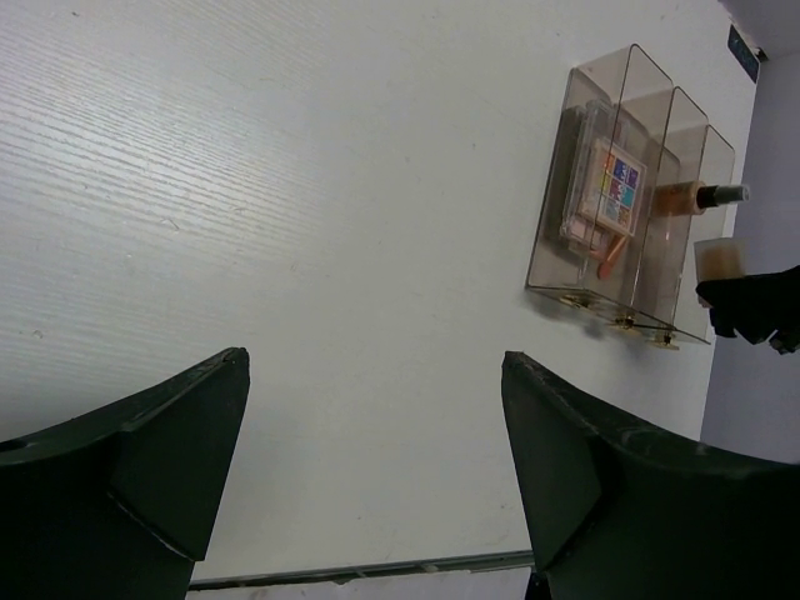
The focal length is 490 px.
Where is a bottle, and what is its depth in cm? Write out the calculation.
Location: (693, 196)
Endpoints: (700, 181), (700, 214)
Apparent size = 214 - 181 = 33 px
Actual size ≈ 3.4 cm
Distance from the camera = focal length × actual size / apparent size = 490 × 3.4 / 33 = 50.5 cm
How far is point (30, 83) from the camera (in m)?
0.237
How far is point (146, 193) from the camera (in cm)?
26.9
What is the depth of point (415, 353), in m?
0.382
